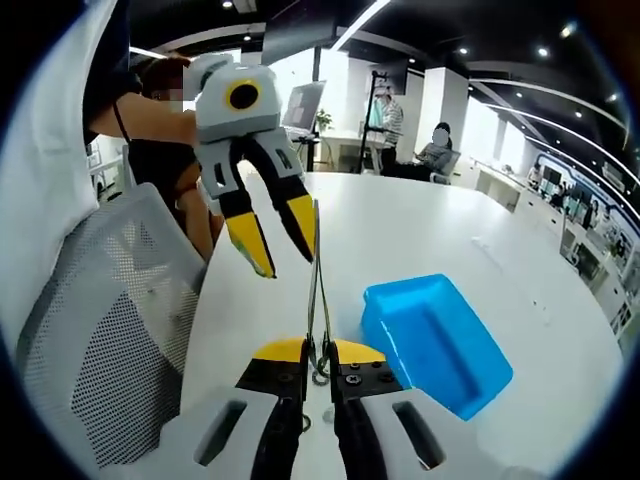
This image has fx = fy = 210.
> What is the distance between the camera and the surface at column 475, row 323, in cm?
About 18.0 centimeters from the camera.
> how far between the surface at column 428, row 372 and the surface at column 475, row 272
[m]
Roughly 0.253 meters.
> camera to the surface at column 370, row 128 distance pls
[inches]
That's 66.1 inches.
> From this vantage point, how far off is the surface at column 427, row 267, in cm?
It's 33.5 centimeters away.
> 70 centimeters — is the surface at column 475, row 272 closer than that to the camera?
yes
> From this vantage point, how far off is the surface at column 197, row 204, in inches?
27.5 inches or so.
